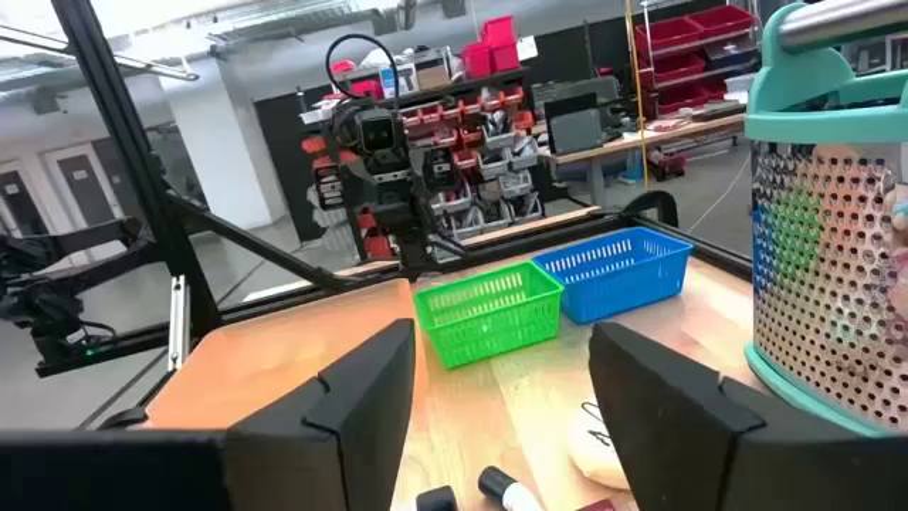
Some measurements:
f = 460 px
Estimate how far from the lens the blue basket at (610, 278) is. approx. 47.6 centimetres
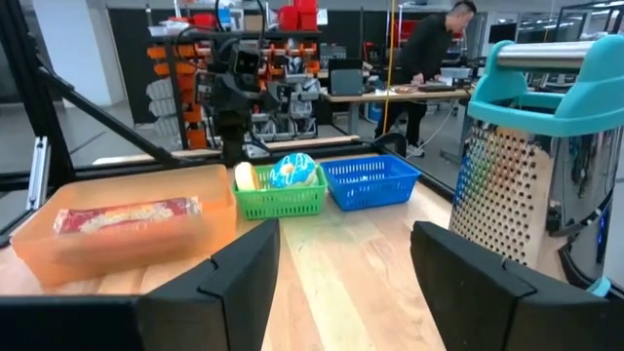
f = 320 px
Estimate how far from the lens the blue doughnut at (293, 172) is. approx. 51.3 centimetres
